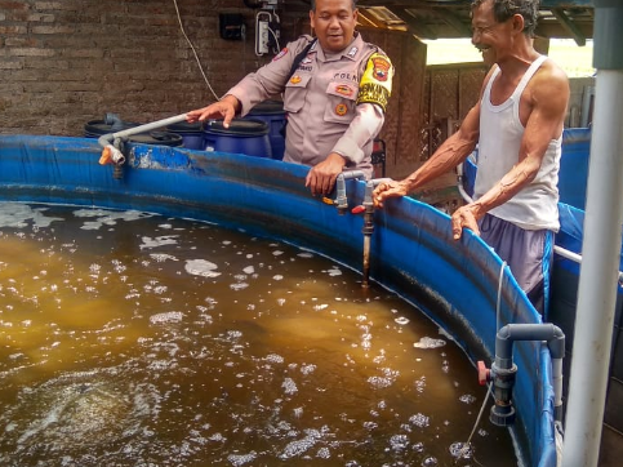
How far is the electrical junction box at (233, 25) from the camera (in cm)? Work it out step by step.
Opposite edges: (232, 12), (232, 41)
True span ≈ 30.4 cm
Span in pixels = 41 − 12 = 29 px
Focal length ≈ 710 px
Depth = focal length × true span / span in pixels = 710 × 30.4 / 29 = 744.3 cm
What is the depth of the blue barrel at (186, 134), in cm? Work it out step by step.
Opposite edges: (166, 128), (202, 128)
True span ≈ 30.9 cm
Span in pixels = 202 − 166 = 36 px
Depth = focal length × true span / span in pixels = 710 × 30.9 / 36 = 609.4 cm
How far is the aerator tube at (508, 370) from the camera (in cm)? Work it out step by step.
Opposite edges: (508, 324), (508, 424)
True span ≈ 26.6 cm
Span in pixels = 424 − 324 = 100 px
Depth = focal length × true span / span in pixels = 710 × 26.6 / 100 = 188.9 cm
